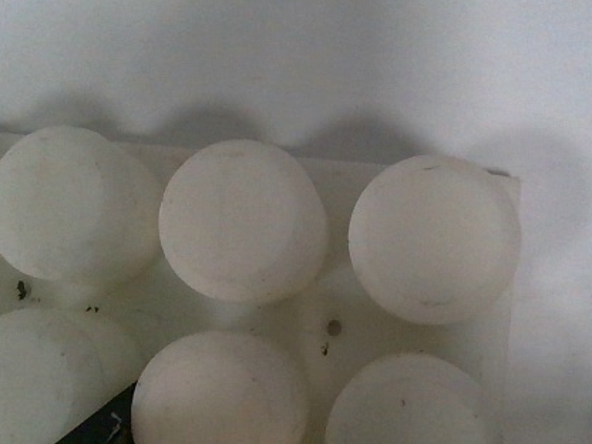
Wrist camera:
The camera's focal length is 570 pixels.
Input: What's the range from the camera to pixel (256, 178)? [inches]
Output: About 4 inches
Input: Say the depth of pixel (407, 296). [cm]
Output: About 8 centimetres
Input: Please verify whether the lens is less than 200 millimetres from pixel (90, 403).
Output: Yes
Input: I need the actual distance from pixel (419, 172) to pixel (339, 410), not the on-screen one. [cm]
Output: About 4 centimetres
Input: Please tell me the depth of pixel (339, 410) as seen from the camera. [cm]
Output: About 8 centimetres
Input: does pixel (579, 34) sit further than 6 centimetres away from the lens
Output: Yes
